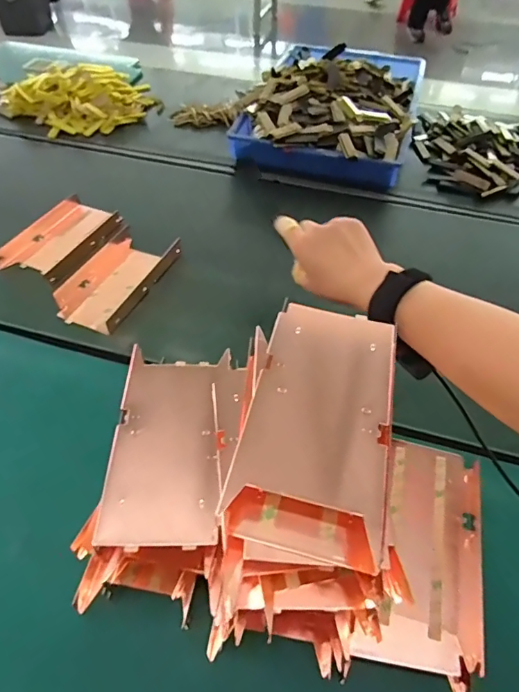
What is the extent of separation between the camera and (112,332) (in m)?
0.526

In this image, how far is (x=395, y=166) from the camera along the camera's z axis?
67.4 centimetres

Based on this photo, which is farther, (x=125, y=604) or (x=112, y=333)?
(x=112, y=333)

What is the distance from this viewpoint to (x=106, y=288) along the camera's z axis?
576 millimetres

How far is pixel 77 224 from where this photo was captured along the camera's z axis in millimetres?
645

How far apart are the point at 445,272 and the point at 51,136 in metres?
0.714

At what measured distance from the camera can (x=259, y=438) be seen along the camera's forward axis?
0.849 feet

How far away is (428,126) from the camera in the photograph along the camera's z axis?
813 mm

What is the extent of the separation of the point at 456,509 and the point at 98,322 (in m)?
0.422

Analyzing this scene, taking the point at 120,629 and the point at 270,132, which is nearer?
the point at 120,629

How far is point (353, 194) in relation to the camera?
2.332 ft

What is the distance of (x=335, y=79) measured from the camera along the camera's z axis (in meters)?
0.763

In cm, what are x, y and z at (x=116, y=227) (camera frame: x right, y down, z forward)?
(-20.1, -16.7, 63.9)

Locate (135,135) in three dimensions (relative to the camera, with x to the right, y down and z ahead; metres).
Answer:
(-0.222, -0.378, 0.814)

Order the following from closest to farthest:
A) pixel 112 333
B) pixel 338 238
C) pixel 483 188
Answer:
pixel 338 238, pixel 112 333, pixel 483 188

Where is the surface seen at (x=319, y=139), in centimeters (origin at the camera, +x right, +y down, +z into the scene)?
(9.3, -32.0, 70.4)

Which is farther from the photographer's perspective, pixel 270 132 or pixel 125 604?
pixel 270 132

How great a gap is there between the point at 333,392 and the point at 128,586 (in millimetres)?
229

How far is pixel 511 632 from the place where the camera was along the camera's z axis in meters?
0.352

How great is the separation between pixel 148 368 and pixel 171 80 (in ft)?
2.569

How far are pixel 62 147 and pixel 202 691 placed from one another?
0.811 meters

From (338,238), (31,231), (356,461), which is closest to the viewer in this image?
(356,461)

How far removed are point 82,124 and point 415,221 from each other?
0.602 m
